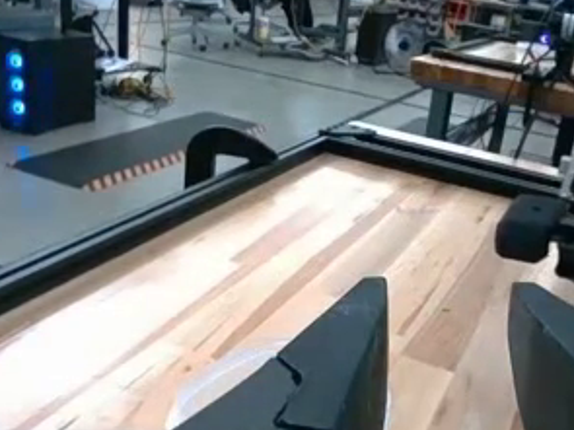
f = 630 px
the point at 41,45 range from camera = 320.7 cm
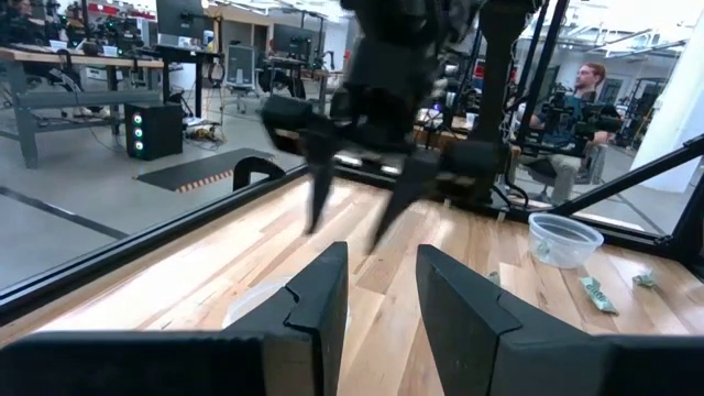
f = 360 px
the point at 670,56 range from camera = 365.7 cm
